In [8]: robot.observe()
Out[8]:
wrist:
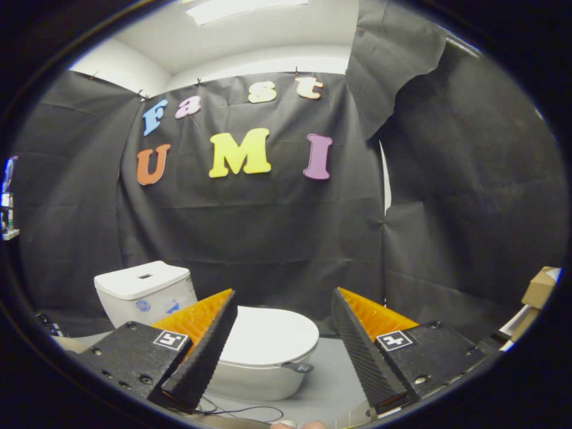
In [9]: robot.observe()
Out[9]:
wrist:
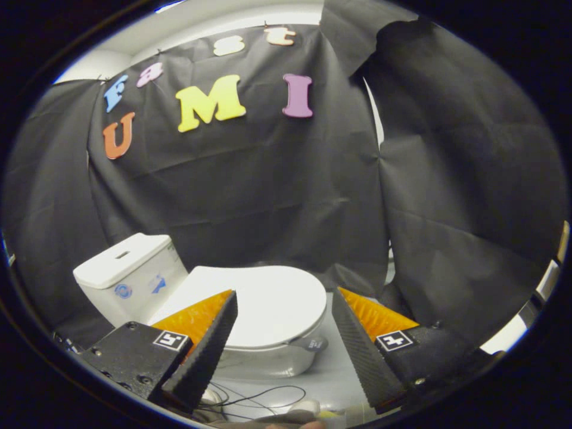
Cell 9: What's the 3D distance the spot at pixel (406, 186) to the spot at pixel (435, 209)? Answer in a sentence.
I'd say 16.8 centimeters.
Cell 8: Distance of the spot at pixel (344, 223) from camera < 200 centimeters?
yes
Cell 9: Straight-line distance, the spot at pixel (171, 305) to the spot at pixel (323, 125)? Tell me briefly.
Roughly 104.7 centimeters.
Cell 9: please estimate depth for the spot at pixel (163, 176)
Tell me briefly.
About 83.9 centimeters from the camera.
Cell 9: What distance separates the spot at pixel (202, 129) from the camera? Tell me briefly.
80.7 centimeters.
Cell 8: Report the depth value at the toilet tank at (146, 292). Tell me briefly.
39.3 centimeters.
